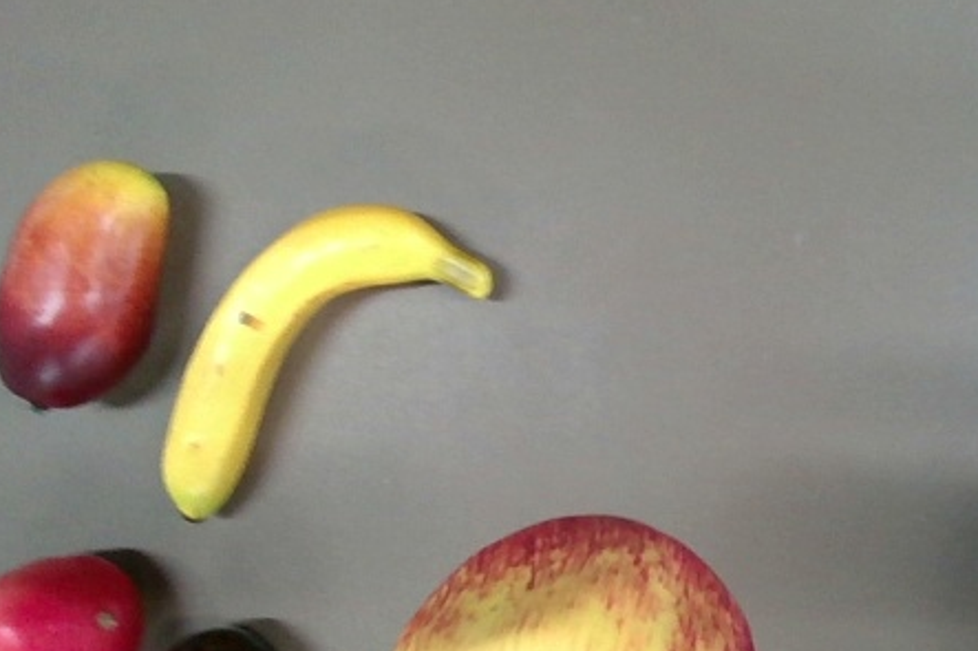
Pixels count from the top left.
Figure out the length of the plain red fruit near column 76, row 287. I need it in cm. about 11.5 cm
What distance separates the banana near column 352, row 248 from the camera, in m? about 0.385 m
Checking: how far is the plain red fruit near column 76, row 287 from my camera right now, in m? about 0.381 m
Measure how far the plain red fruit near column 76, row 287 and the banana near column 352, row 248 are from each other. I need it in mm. about 125 mm
